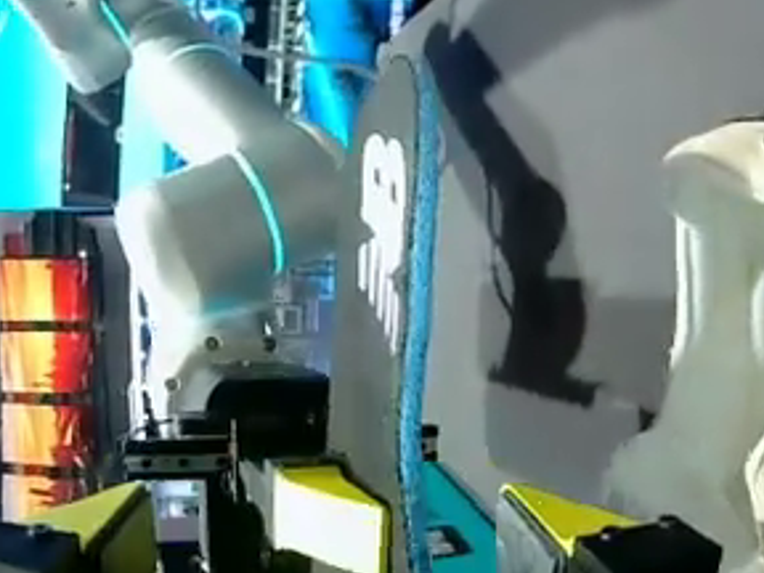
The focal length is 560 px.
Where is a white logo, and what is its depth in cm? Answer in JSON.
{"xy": [383, 157], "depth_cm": 14.5}
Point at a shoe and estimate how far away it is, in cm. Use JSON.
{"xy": [744, 356], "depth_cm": 20.3}
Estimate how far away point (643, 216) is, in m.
0.340
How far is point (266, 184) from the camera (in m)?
0.375
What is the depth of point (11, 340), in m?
5.547
